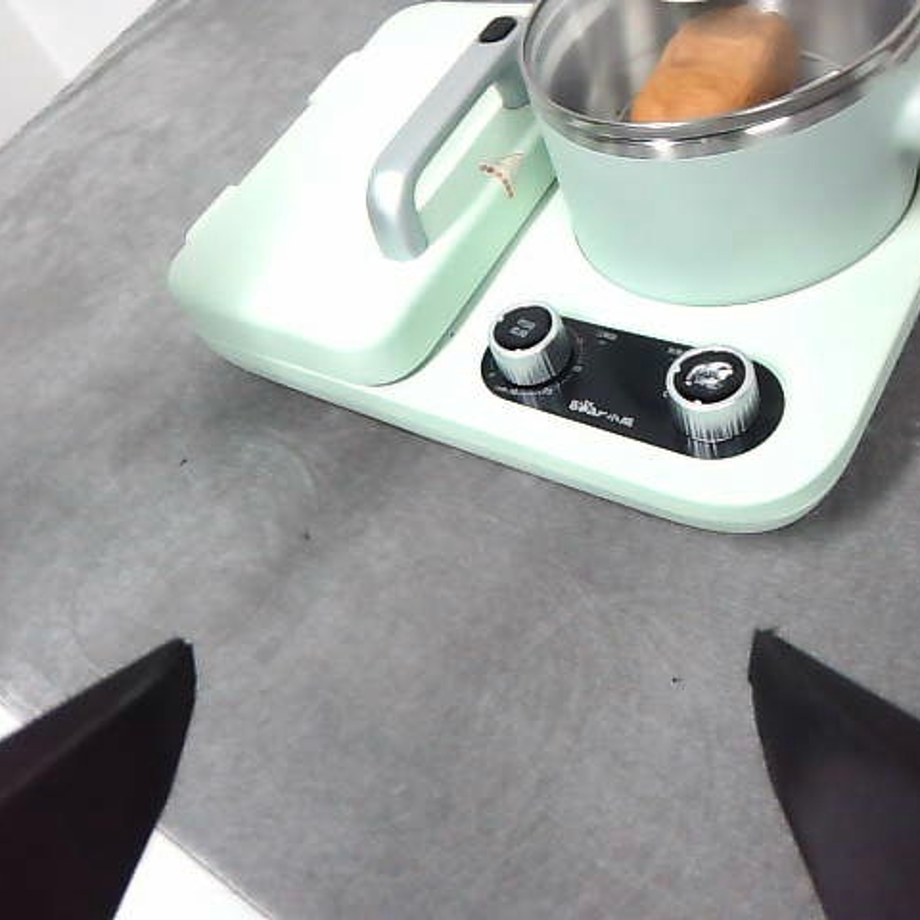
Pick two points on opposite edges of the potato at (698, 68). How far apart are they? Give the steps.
Physical size ≈ 6.5 cm
Edge pixels: (642, 84), (795, 42)
Size in pixels = sqrt((795 - 642)^2 + (84 - 42)^2) = 159 px
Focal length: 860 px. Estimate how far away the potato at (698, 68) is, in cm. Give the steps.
Distance = focal length * physical size / size in pixels = 860 * 6.5 / 159 = 35.2 cm
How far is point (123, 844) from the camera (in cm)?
10.3
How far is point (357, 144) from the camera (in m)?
0.470
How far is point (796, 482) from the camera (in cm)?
31.7
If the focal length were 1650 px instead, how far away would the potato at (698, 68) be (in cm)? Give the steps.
Distance = focal length * physical size / size in pixels = 1650 * 6.5 / 159 = 67.5 cm
